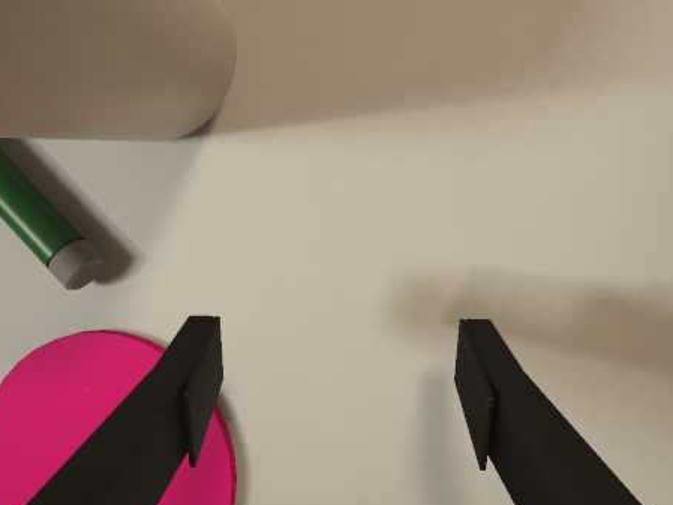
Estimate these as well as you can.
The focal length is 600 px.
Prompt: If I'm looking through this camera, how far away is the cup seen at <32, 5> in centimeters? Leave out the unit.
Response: 8.6

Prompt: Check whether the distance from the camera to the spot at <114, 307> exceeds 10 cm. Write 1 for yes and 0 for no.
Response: 1

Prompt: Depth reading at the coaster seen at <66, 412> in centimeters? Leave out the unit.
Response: 18.9

